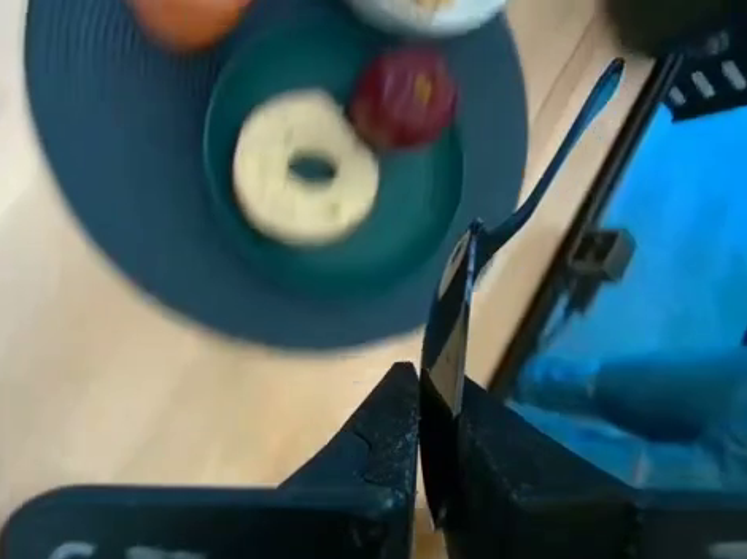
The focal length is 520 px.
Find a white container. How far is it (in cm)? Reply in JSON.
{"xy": [437, 24], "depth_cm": 35.1}
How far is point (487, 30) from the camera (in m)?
0.446
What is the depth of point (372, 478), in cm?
6.0
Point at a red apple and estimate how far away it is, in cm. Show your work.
Position in the image: (406, 89)
Edges: (352, 104), (457, 92)
Size in the image = sqrt((457 - 352)^2 + (104 - 92)^2) = 106 px
Physical size ≈ 7.0 cm
Distance from the camera = focal length * physical size / size in the image = 520 * 7.0 / 106 = 34.3 cm
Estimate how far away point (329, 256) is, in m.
0.381
